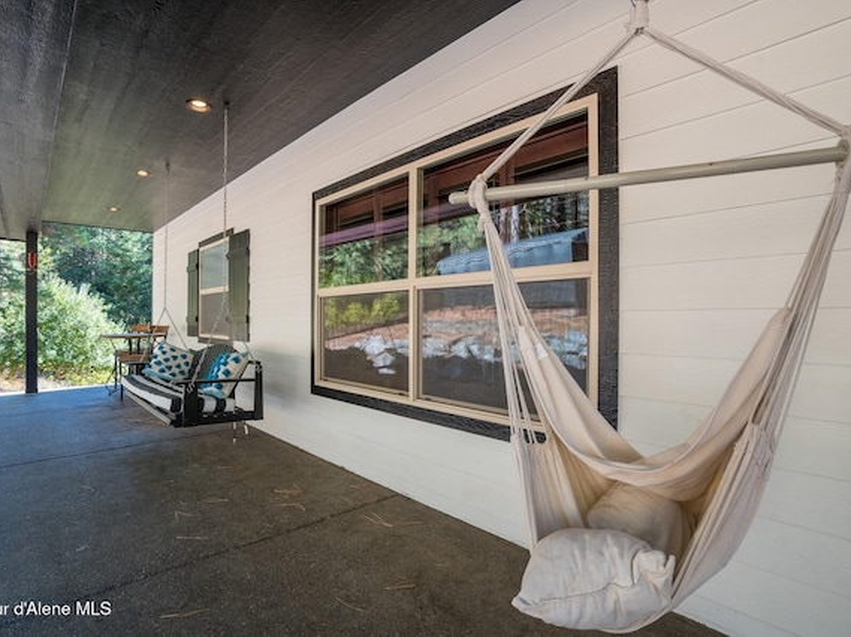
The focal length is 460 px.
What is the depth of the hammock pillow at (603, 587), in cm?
104.3
